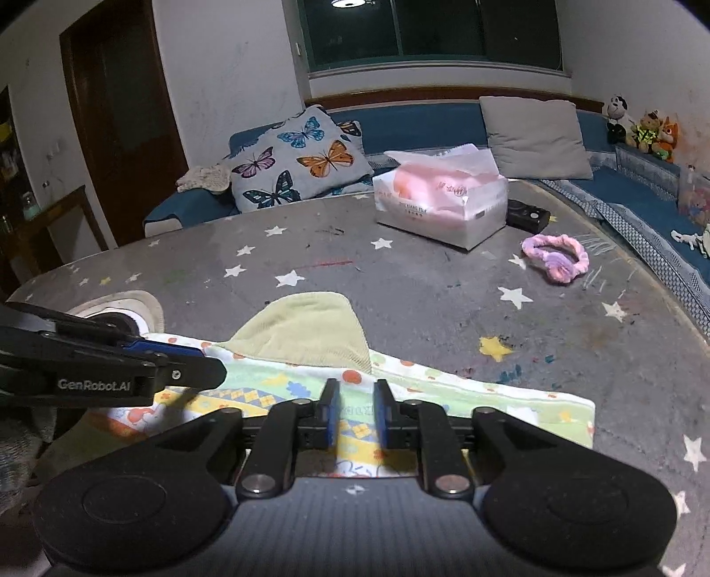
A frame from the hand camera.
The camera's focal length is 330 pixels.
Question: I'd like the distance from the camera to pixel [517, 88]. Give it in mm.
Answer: Around 1771 mm.

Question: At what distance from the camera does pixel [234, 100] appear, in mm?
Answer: It's about 1504 mm away.

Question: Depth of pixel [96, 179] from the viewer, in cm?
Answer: Estimated at 169.6 cm.

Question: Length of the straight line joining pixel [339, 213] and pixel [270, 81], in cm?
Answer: That's roughly 161.2 cm.

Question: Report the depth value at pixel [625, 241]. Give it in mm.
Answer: 893 mm from the camera.

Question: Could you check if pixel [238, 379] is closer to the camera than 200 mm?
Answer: yep

